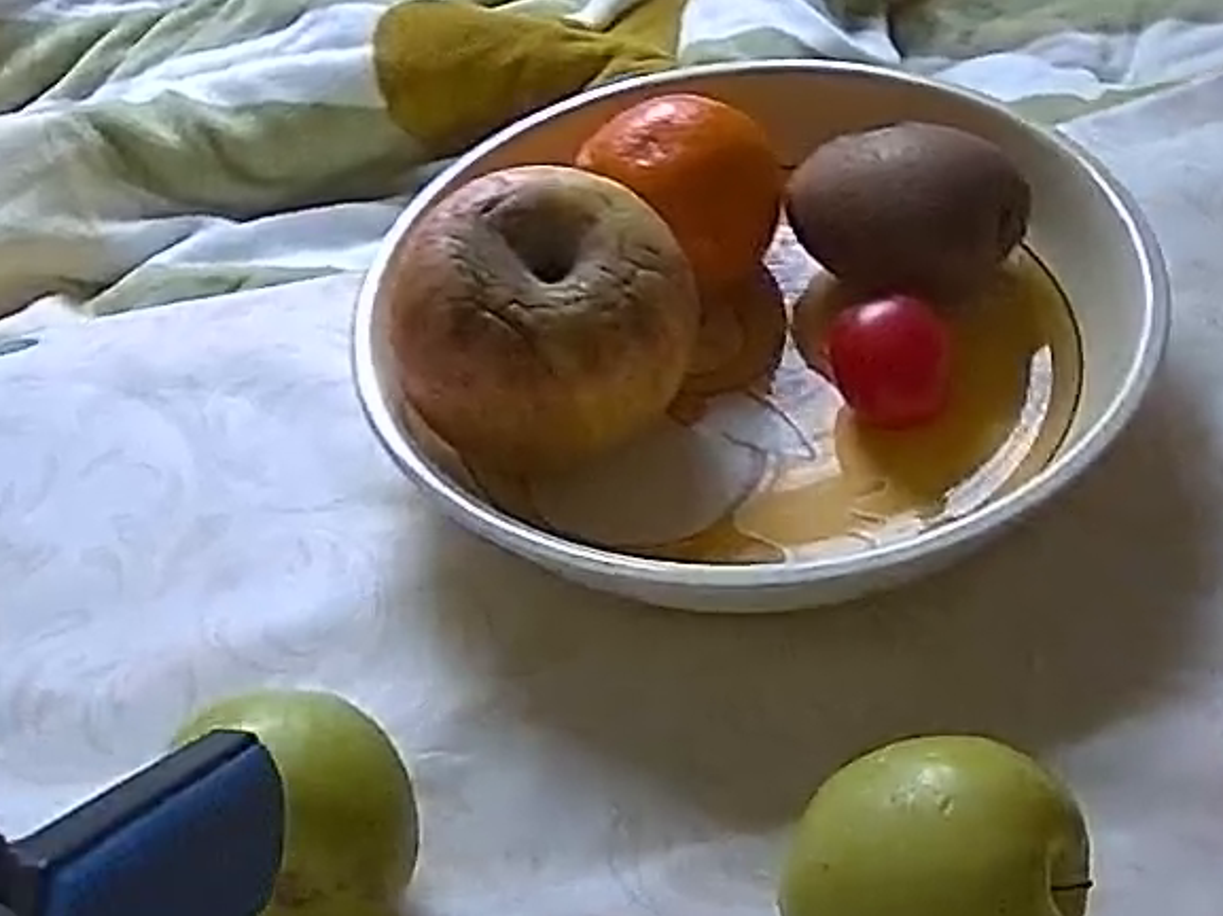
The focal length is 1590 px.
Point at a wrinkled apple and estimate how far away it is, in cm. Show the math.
Location: (543, 319)
Edge pixels: (388, 382), (685, 258)
Span in the image = sqrt((685 - 388)^2 + (382 - 258)^2) = 322 px
True span: about 7.0 cm
Depth = focal length * true span / span in the image = 1590 * 7.0 / 322 = 34.6 cm
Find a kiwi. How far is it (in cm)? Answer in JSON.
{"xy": [914, 208], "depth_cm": 38.3}
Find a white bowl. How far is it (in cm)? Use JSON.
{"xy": [1115, 261], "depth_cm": 38.6}
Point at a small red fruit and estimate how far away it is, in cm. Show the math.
Location: (893, 361)
Edge pixels: (889, 295), (889, 435)
Span in the image = 435 - 295 = 140 px
True span: about 3.2 cm
Depth = focal length * true span / span in the image = 1590 * 3.2 / 140 = 36.3 cm
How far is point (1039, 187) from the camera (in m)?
0.412
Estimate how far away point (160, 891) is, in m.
0.115
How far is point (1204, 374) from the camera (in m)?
0.390
